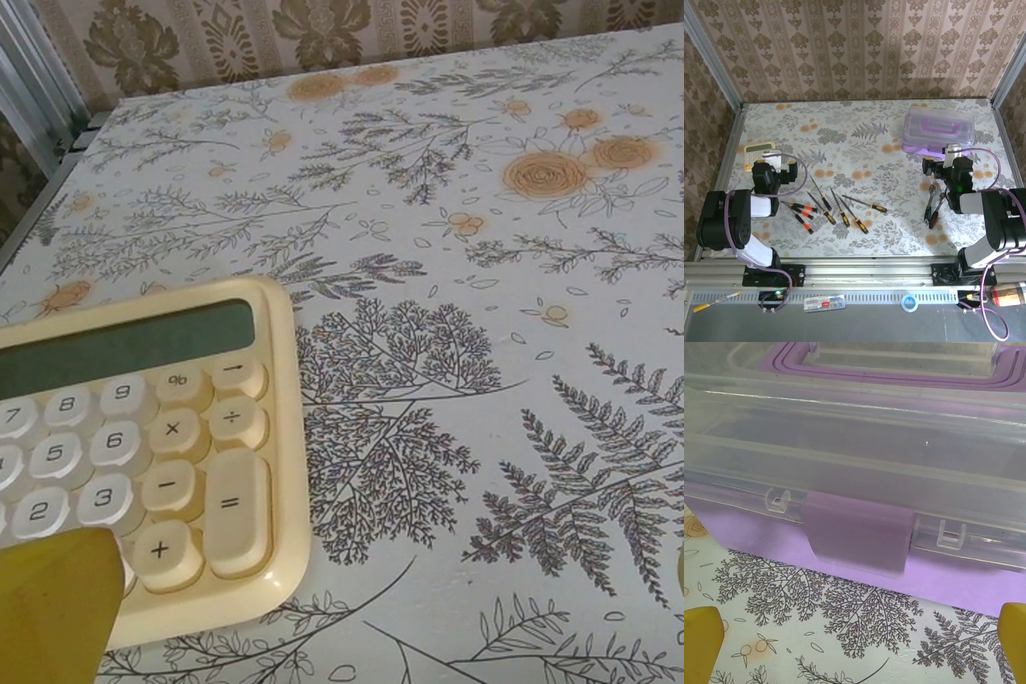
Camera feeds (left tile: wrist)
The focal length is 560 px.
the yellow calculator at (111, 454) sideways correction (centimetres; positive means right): -8.6
